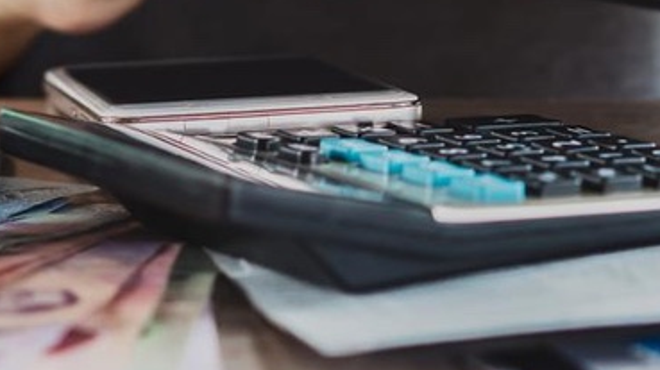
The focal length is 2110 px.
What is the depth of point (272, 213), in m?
0.423
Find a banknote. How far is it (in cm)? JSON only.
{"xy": [90, 351], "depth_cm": 41.7}
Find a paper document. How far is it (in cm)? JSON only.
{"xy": [626, 283], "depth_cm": 44.9}
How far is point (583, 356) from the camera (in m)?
0.421
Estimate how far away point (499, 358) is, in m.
0.420
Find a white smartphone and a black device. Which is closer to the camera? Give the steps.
White smartphone: pixel (222, 95), depth ≈ 59.8 cm
Black device: pixel (414, 188), depth ≈ 45.8 cm
Depths: 45.8 < 59.8
Answer: black device
